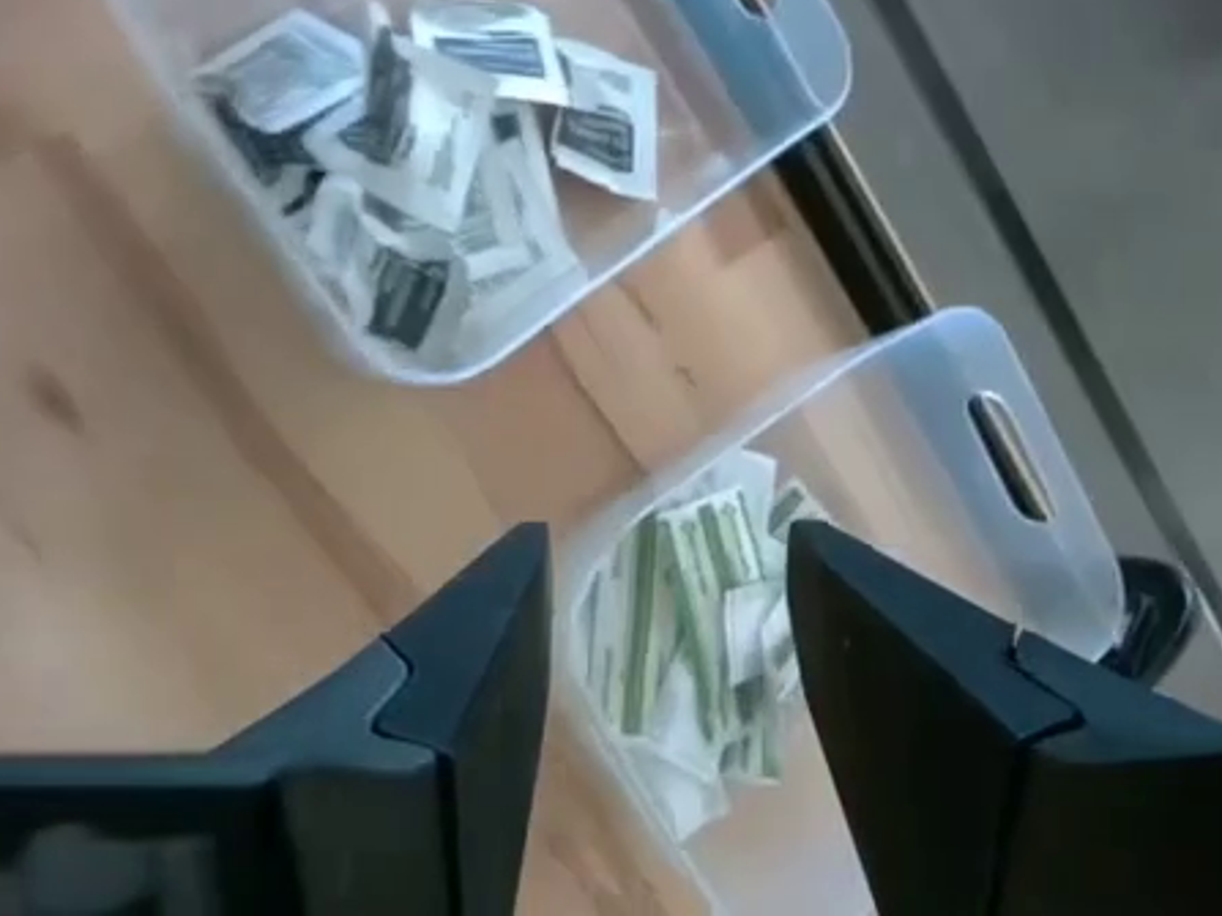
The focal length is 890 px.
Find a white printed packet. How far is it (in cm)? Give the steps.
Position in the image: (291, 69)
Opposite edges: (230, 104), (352, 36)
Span in pixels = √((352 − 230)² + (104 − 36)²) = 140 px
Actual span ≈ 4.5 cm
Distance from the camera = focal length × actual span / span in pixels = 890 × 4.5 / 140 = 28.6 cm
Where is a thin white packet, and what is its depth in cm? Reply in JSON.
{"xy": [605, 127], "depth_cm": 33.4}
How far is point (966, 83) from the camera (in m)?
1.61
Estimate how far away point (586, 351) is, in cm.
33.5
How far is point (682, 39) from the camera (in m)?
0.36
